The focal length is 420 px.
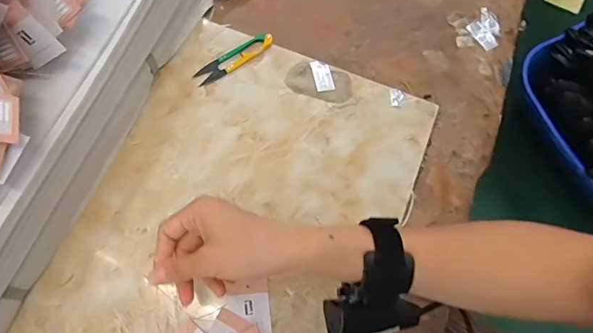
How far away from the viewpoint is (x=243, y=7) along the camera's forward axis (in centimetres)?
52.7

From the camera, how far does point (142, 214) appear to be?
0.417 meters

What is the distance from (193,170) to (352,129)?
0.180 metres

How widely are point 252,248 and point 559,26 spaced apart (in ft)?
5.000

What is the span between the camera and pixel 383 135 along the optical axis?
0.473 m

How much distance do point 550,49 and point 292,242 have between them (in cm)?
119.1

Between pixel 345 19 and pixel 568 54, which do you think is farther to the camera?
pixel 568 54

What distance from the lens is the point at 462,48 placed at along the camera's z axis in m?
0.533

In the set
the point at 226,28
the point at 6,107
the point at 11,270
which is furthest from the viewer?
the point at 226,28

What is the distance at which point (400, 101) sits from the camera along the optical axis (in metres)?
0.490

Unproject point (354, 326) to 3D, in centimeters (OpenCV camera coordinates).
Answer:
(4.2, 12.4, 34.2)

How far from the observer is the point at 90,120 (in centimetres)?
37.2

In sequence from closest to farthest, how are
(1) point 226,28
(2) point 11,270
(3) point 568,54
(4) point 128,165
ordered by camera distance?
(2) point 11,270 → (4) point 128,165 → (1) point 226,28 → (3) point 568,54

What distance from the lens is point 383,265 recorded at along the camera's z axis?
12.36 inches

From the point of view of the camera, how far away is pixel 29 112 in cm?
32.2

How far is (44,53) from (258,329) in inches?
12.11

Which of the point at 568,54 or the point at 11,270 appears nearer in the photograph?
the point at 11,270

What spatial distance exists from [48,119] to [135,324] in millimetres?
207

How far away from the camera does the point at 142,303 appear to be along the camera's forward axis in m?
0.390

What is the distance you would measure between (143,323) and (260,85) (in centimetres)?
27.9

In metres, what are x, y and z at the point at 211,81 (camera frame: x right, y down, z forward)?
(-0.100, -0.100, 0.470)

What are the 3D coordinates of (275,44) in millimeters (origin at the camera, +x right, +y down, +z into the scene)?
(-28, -153, 513)

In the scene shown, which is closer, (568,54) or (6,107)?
(6,107)
